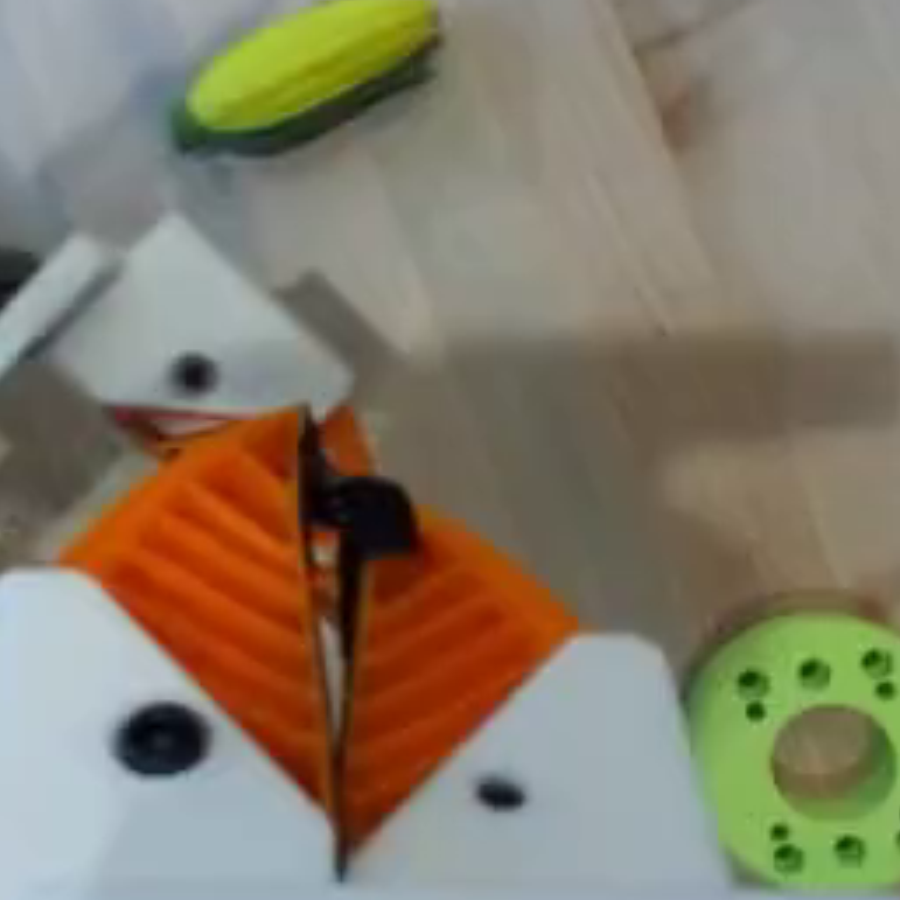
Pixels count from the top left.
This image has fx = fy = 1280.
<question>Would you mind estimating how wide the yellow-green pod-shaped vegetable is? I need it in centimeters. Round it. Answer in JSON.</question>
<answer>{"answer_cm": 4}</answer>
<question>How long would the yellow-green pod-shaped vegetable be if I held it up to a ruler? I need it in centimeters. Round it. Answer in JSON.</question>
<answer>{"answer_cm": 9}</answer>
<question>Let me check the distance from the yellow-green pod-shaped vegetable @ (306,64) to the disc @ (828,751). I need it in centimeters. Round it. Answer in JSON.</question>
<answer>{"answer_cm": 28}</answer>
